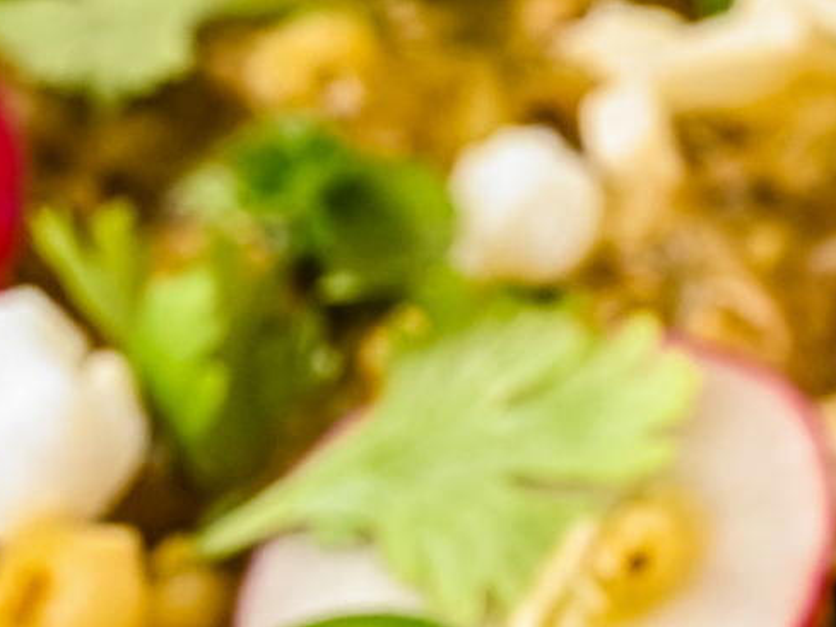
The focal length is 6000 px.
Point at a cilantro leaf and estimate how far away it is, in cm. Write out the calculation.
Pixel: (486, 457)
Opposite edges: (214, 556), (688, 364)
Size in the image = sqrt((688 - 214)^2 + (556 - 364)^2) = 511 px
Actual size ≈ 3.1 cm
Depth = focal length * actual size / size in the image = 6000 * 3.1 / 511 = 36.4 cm
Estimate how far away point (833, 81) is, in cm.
40.2
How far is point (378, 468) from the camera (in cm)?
36.4
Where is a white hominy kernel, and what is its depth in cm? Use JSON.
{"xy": [28, 417], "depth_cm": 37.0}
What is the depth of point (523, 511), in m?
0.359
